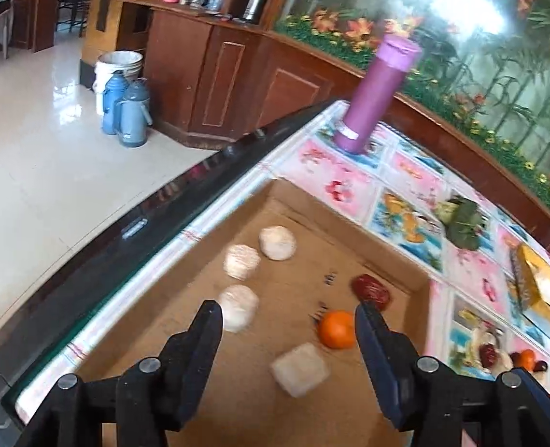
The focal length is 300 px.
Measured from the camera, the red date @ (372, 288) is 26.7 cm away.
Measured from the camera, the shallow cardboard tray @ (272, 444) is 16.3 cm away.
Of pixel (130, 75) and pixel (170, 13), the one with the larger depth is pixel (130, 75).
